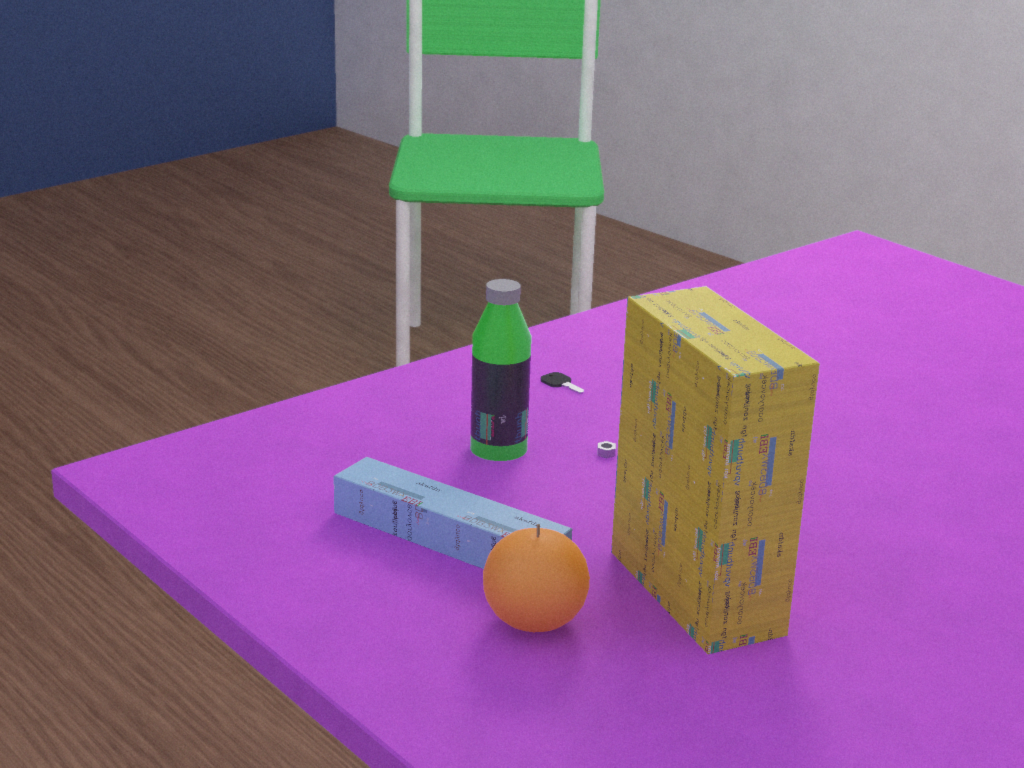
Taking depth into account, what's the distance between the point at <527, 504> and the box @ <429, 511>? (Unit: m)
0.12 m

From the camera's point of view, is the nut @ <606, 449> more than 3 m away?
No

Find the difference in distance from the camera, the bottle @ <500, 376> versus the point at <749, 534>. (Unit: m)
0.27 m

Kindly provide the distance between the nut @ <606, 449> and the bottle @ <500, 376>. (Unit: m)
0.12 m

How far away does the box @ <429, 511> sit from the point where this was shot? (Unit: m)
1.28 m

